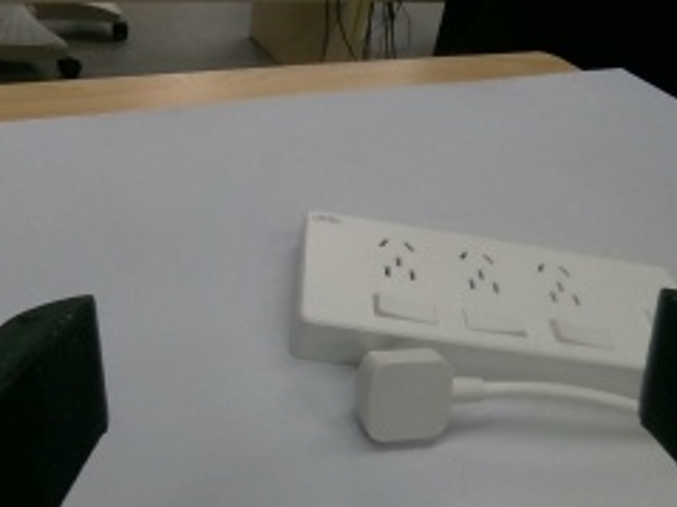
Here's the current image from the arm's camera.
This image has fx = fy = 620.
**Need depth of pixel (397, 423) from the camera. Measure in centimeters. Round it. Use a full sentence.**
The distance from the camera to pixel (397, 423) is 25 cm.

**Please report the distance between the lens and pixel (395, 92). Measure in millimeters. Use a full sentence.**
From the lens, pixel (395, 92) is about 548 mm away.

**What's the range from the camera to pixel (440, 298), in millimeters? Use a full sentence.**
In camera coordinates, pixel (440, 298) has a depth of 300 mm.

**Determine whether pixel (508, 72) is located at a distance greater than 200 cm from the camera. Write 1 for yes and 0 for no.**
0

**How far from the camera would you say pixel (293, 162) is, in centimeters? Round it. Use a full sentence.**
The depth of pixel (293, 162) is 42 cm.

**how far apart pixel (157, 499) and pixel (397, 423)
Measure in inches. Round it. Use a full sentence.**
The distance of pixel (157, 499) from pixel (397, 423) is about 4 in.

